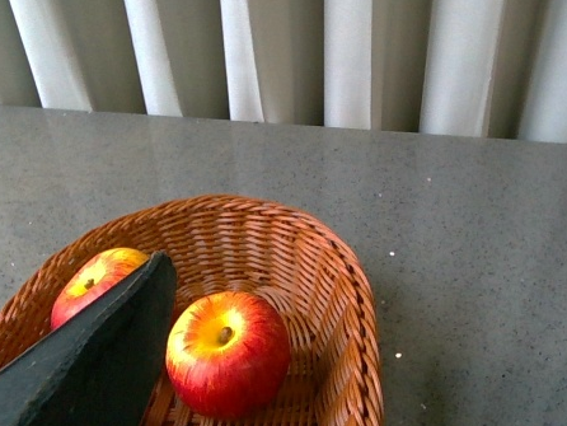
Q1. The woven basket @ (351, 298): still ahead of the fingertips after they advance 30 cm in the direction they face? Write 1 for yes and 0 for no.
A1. 0

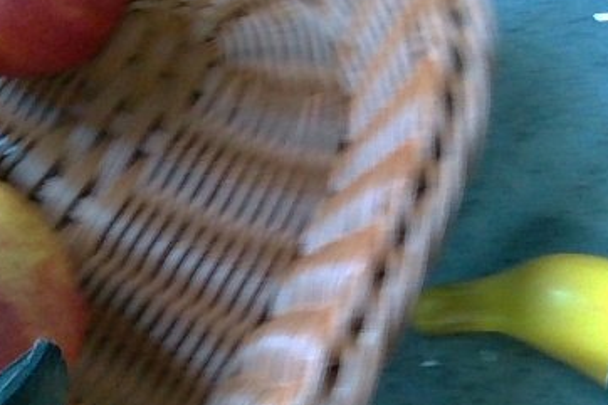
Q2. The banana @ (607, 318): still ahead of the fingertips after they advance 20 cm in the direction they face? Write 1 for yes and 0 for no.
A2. 0

